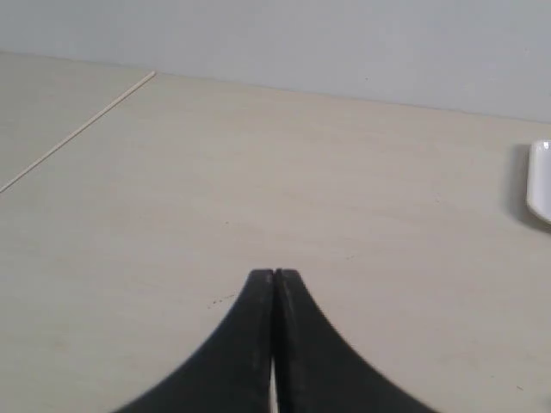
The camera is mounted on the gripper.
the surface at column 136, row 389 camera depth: 277 mm.
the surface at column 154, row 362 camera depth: 292 mm.
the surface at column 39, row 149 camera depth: 510 mm.
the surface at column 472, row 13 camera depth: 565 mm.
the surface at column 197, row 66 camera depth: 699 mm.
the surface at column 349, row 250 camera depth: 388 mm.
